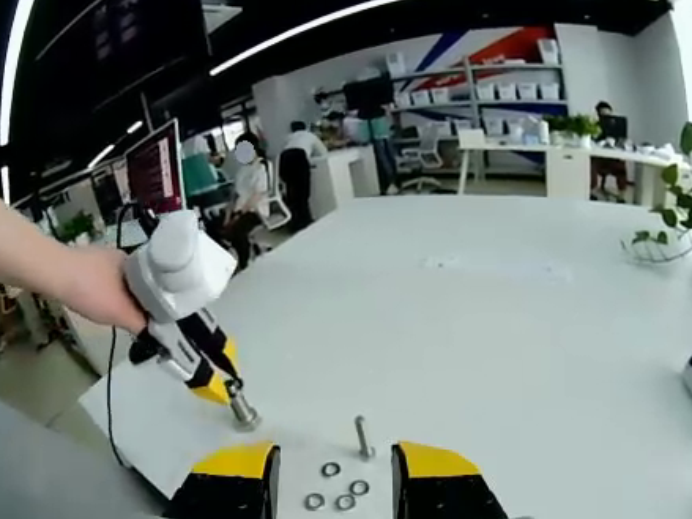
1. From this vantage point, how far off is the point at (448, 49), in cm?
455.5 centimeters
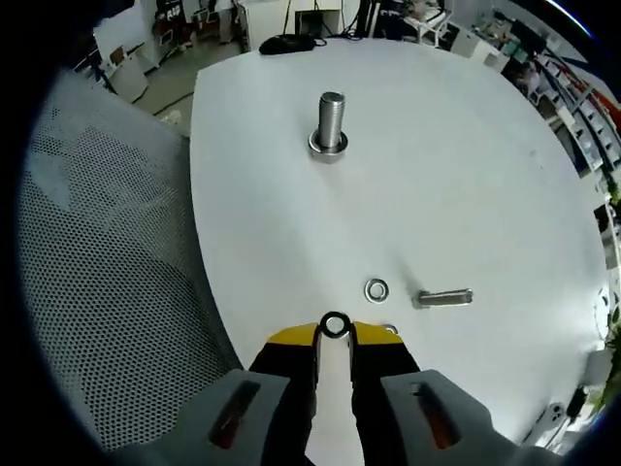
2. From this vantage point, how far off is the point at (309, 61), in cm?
26.3 centimeters
